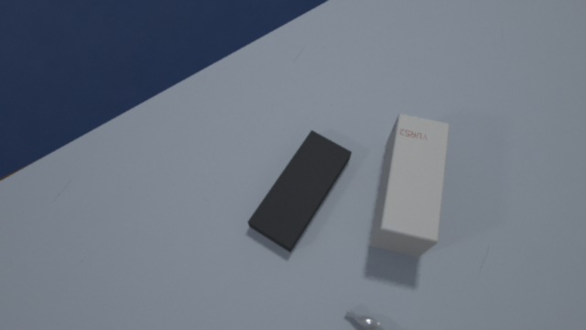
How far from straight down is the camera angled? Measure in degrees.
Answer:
24
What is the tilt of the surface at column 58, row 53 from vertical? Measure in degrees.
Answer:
0
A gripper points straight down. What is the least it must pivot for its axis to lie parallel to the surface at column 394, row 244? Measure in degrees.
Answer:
0
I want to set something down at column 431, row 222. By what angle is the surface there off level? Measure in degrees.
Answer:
0
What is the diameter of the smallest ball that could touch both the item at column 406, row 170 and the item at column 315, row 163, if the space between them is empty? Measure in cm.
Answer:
2.2
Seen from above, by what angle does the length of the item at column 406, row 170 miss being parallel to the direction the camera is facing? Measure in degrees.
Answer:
14
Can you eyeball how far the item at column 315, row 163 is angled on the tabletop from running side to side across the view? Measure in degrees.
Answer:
58
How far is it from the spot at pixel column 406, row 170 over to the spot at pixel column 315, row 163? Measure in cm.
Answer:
5.9
